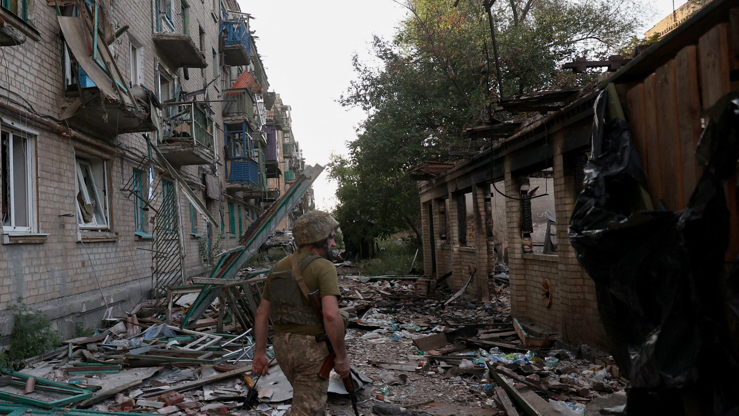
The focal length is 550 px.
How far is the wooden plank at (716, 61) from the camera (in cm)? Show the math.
Endpoints: (712, 28), (716, 101)
True size ≈ 29.4 cm
Size in the image = √((716 - 712)² + (101 - 28)²) = 73 px
Depth = focal length × true size / size in the image = 550 × 29.4 / 73 = 221.5 cm
